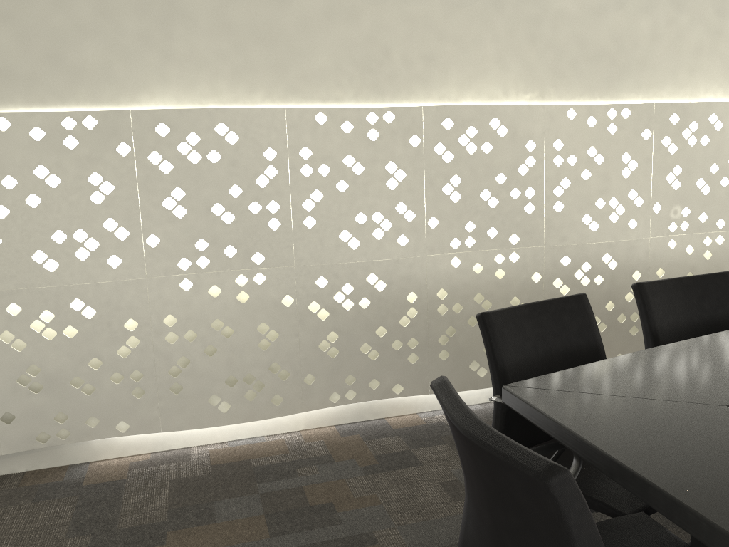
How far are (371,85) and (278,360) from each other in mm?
1246

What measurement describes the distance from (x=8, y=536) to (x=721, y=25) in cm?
378

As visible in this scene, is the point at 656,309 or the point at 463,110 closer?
the point at 656,309

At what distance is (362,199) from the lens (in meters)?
2.71

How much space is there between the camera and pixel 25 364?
2437 millimetres

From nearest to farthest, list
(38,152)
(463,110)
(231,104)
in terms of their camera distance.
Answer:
(38,152)
(231,104)
(463,110)

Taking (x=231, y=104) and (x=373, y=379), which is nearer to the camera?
(x=231, y=104)

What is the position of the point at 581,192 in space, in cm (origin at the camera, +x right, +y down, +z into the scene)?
(103, -38, 300)

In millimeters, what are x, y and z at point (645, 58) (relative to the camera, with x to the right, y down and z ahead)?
(1361, -1040, 3059)

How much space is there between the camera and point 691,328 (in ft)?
6.80

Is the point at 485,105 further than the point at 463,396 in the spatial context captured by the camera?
No

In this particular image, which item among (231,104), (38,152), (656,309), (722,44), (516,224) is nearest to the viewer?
(656,309)

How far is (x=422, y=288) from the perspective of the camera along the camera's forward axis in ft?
9.34

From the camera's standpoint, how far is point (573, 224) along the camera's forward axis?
3.00 meters

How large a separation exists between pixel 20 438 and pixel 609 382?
7.27ft

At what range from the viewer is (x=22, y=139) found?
2.34 metres

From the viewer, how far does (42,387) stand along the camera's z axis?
2525 millimetres

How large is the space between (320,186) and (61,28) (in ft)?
3.73

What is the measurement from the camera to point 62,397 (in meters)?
2.50

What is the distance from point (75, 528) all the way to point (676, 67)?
3284mm

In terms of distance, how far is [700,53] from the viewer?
314 cm

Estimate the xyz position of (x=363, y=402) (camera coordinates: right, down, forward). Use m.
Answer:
(0.00, 0.60, 2.92)

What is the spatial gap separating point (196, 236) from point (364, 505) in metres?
1.23
